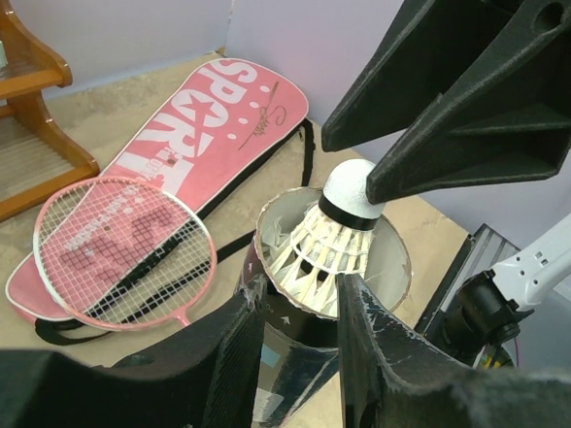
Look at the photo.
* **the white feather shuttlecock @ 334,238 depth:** 158 millimetres
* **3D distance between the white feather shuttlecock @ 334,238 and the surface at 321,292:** 21 millimetres
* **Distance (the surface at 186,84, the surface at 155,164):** 233 millimetres
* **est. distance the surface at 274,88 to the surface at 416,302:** 546 millimetres
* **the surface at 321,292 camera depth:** 152 millimetres
